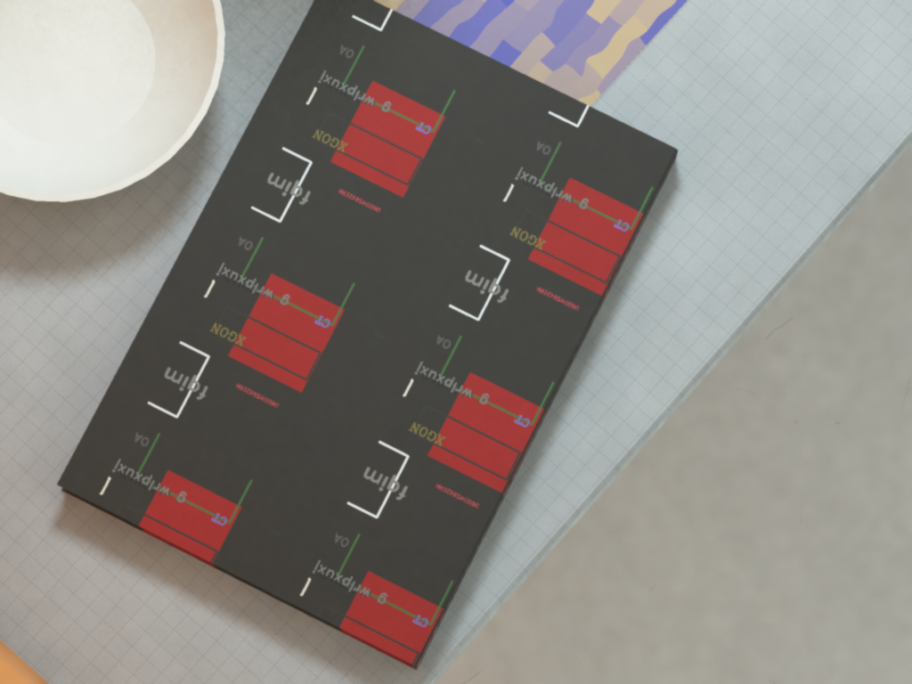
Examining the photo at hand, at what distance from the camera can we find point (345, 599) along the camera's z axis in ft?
4.688

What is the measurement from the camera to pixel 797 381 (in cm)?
238.5

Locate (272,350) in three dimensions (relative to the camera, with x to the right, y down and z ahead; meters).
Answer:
(-0.078, 0.004, 1.448)

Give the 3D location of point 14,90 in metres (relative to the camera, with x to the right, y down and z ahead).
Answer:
(-0.192, -0.109, 1.484)

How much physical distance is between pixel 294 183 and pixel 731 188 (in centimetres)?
19.0

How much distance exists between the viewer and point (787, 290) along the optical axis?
7.863ft

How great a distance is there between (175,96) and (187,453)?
0.514ft

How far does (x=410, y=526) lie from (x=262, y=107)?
0.632 feet

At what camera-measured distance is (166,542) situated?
145.0 cm

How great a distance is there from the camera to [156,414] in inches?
56.82

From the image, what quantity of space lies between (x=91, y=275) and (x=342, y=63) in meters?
0.142

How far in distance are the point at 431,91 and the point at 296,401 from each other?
0.147 meters

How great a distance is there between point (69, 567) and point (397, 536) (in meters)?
0.141

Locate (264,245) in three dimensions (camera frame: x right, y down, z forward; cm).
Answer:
(-8.2, -4.1, 145.7)

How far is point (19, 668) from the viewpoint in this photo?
1.247m

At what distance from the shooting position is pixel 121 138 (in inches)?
58.11

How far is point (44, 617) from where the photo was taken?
1446 millimetres

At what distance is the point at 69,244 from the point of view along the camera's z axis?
1475 mm
